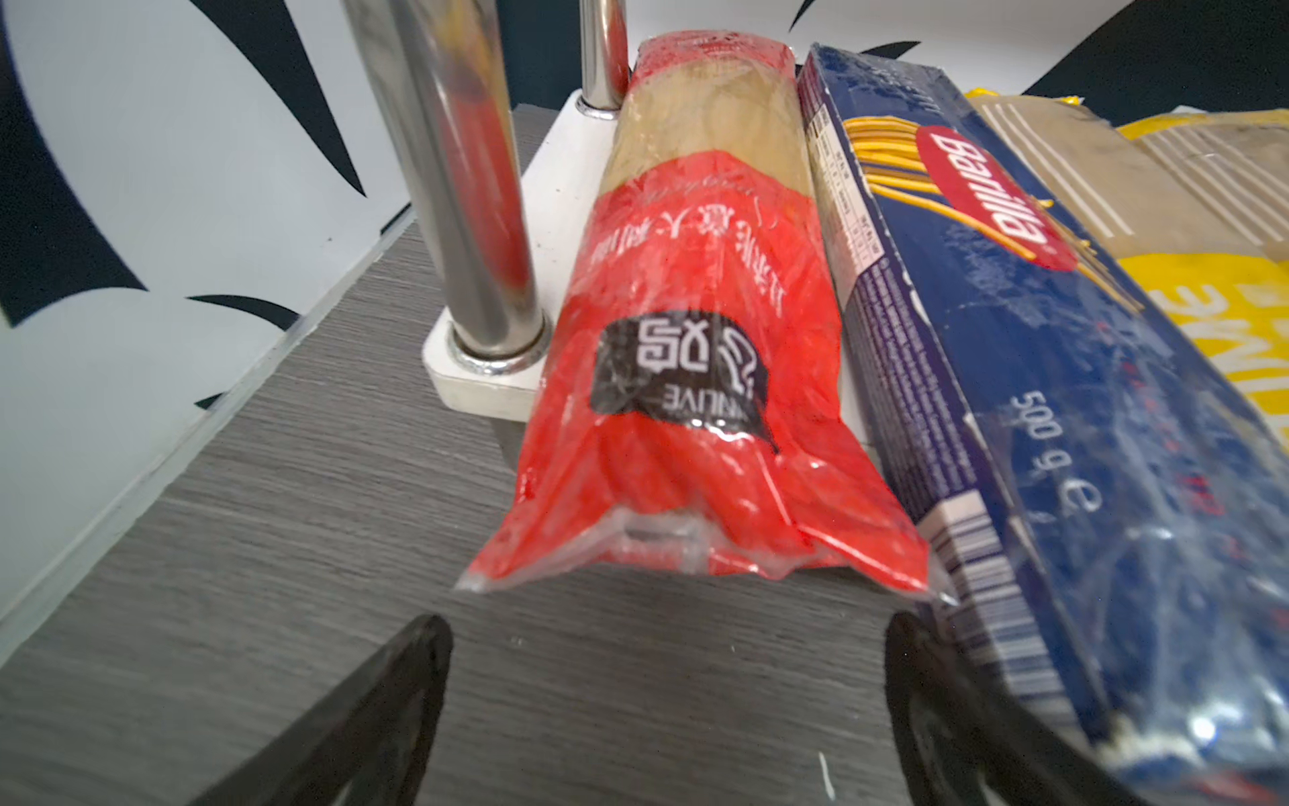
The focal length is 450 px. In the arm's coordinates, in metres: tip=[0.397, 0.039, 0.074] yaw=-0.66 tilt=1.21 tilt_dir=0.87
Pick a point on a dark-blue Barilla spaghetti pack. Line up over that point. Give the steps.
Dark-blue Barilla spaghetti pack: pixel (1089, 471)
Where the gripper would land: (636, 702)
Offset right in the picture ≈ 0.070 m
Offset up in the picture ≈ 0.015 m
Picture right, in the arm's axes = (cos(yaw), sin(yaw)) = (cos(-0.66), sin(-0.66)) = (0.790, -0.613)
Picture up, in the arm's axes = (-sin(yaw), cos(yaw)) = (0.613, 0.790)
Move = offset right * picture right + offset up * picture up = 0.070 * (0.790, -0.613) + 0.015 * (0.613, 0.790) = (0.064, -0.031) m
New position = tip + move = (0.397, 0.039) + (0.064, -0.031) = (0.461, 0.008) m
Length of the move = sqrt(0.064^2 + (-0.031)^2) = 0.071 m
Lined up before moving (within 0.02 m)? 0.071 >= 0.02, so no
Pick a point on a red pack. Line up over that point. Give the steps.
Red pack: pixel (695, 463)
Where the gripper would land: (636, 702)
Offset right in the picture ≈ 0.003 m
Offset up in the picture ≈ 0.016 m
Picture right, in the arm's axes = (cos(yaw), sin(yaw)) = (cos(-0.66), sin(-0.66)) = (0.790, -0.613)
Picture up, in the arm's axes = (-sin(yaw), cos(yaw)) = (0.613, 0.790)
Move = offset right * picture right + offset up * picture up = 0.003 * (0.790, -0.613) + 0.016 * (0.613, 0.790) = (0.012, 0.011) m
New position = tip + move = (0.397, 0.039) + (0.012, 0.011) = (0.409, 0.050) m
Length of the move = sqrt(0.012^2 + 0.011^2) = 0.016 m
Lined up before moving (within 0.02 m)? 0.016 < 0.02, so yes
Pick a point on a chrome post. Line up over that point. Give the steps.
Chrome post: pixel (427, 43)
Where the gripper would land: (636, 702)
Offset right in the picture ≈ -0.047 m
Offset up in the picture ≈ 0.065 m
Picture right, in the arm's axes = (cos(yaw), sin(yaw)) = (cos(-0.66), sin(-0.66)) = (0.790, -0.613)
Picture up, in the arm's axes = (-sin(yaw), cos(yaw)) = (0.613, 0.790)
Move = offset right * picture right + offset up * picture up = -0.047 * (0.790, -0.613) + 0.065 * (0.613, 0.790) = (0.003, 0.080) m
New position = tip + move = (0.397, 0.039) + (0.003, 0.080) = (0.400, 0.119) m
Length of the move = sqrt(0.003^2 + 0.080^2) = 0.080 m
Lined up before moving (within 0.02 m)? 0.080 >= 0.02, so no
